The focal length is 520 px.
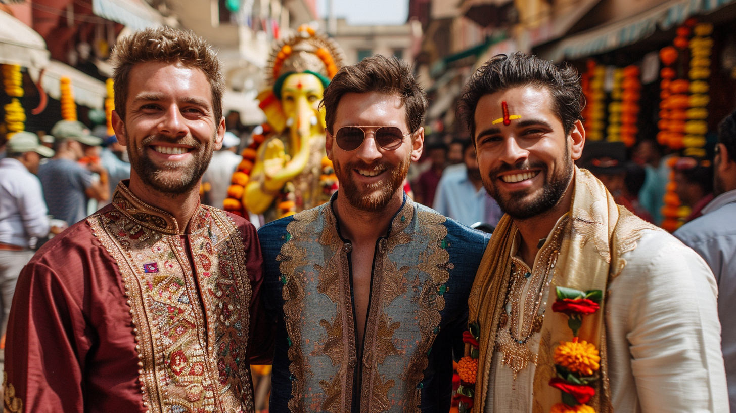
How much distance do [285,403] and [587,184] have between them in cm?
148

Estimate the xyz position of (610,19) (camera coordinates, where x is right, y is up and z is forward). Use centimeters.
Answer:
(385, 295, 821)

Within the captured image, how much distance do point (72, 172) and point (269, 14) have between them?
16840mm

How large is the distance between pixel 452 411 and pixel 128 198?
165 cm

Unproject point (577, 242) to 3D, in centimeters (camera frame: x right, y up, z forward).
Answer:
(70, -12, 172)

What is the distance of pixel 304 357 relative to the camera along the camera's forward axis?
2.11 meters

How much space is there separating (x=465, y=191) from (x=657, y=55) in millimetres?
3894

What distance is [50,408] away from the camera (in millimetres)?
1602

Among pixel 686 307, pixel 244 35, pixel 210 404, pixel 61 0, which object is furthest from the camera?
pixel 244 35

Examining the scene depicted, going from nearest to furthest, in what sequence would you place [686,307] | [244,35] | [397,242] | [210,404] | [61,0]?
[686,307]
[210,404]
[397,242]
[61,0]
[244,35]

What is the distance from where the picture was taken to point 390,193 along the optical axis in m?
2.17

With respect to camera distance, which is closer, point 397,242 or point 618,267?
point 618,267

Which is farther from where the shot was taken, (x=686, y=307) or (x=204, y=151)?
(x=204, y=151)

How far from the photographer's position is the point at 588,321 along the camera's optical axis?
5.26ft

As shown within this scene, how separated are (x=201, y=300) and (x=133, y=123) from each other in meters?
0.69

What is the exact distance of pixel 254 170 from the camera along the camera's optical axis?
13.8 feet

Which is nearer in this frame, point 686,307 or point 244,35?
point 686,307

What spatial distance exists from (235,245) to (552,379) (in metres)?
1.30

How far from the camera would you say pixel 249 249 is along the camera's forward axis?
2240 millimetres

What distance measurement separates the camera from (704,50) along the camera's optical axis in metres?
5.77

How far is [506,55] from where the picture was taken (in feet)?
6.59

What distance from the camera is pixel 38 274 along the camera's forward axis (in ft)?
5.44

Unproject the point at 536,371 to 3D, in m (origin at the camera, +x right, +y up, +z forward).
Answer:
(0.56, -0.55, 1.72)
